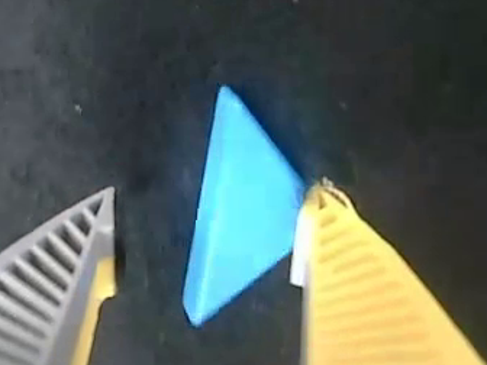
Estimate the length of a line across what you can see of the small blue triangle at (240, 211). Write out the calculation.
Actual span ≈ 1.8 cm
Endpoints: (199, 204), (297, 221)
Span in the image = √((297 - 199)² + (221 - 204)²) = 99 px
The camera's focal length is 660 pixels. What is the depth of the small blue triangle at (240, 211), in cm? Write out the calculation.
Depth = focal length · actual span / span in the image = 660 · 1.8 / 99 = 12.0 cm
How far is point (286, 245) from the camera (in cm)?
12.1
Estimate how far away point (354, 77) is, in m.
0.115
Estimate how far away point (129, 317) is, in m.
0.128
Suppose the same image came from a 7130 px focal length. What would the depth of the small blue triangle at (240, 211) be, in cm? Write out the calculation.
Depth = focal length · actual span / span in the image = 7130 · 1.8 / 99 = 129.6 cm
